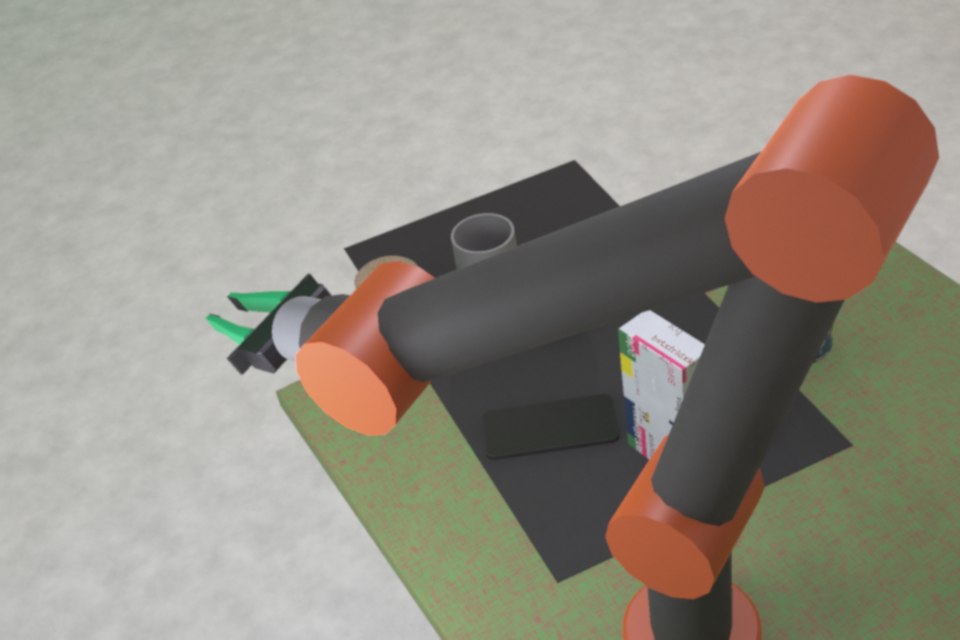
Give me the depth of the point at (797, 411). Answer in cm.
=> 138 centimeters
Depth of the point at (527, 431) from the viewer (cm)?
=> 140 centimeters
how far away is the point at (583, 413) from the camera in this shot
Answer in cm.
=> 141 centimeters
From the camera's viewpoint, is the point at (503, 431) closer in than the point at (262, 241)? True or false?
=> True
Q: distance between the point at (583, 413) and the point at (525, 449) (cm)?
=> 8 centimeters
Distance of the point at (174, 368) from the lens (cm)?
=> 270 centimeters
Let me know the depth of the point at (525, 449). Answer in cm.
=> 138 centimeters
I need the actual distance from the point at (797, 411) to the point at (503, 431), not the on-screen one. Answer in cm.
=> 31 centimeters
